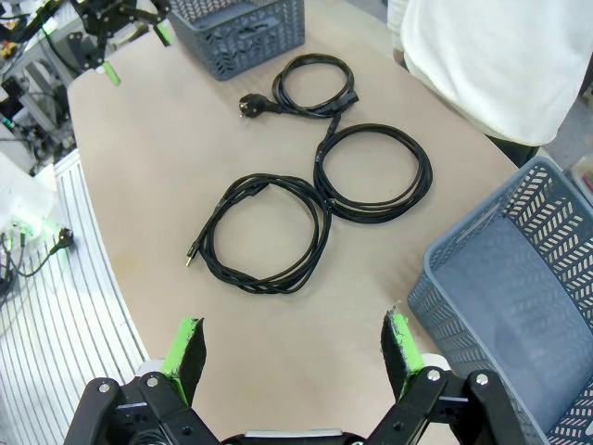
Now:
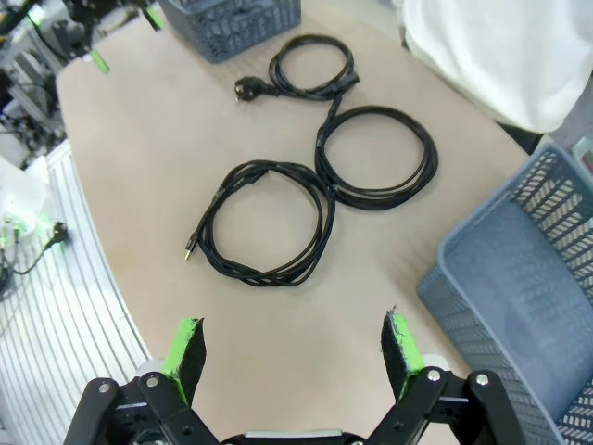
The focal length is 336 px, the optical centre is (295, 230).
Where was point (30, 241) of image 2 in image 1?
[35, 245]
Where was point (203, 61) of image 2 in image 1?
[210, 78]
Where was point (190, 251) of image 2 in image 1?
[191, 258]
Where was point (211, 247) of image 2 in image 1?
[211, 254]
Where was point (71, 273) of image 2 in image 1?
[75, 278]
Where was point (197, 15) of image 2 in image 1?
[205, 32]
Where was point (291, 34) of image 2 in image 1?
[294, 54]
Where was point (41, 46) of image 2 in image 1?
[52, 57]
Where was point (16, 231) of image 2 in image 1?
[22, 235]
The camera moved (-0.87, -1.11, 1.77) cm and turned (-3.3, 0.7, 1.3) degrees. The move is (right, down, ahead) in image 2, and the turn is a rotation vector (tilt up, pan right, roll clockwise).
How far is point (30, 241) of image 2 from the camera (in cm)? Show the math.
Same point in image 1: (35, 245)
Lens distortion: too large to triangulate
Estimated depth ≈ 61.0 cm
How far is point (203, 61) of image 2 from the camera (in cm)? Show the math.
Same point in image 1: (210, 78)
Lens distortion: too large to triangulate
Estimated depth ≈ 55.3 cm
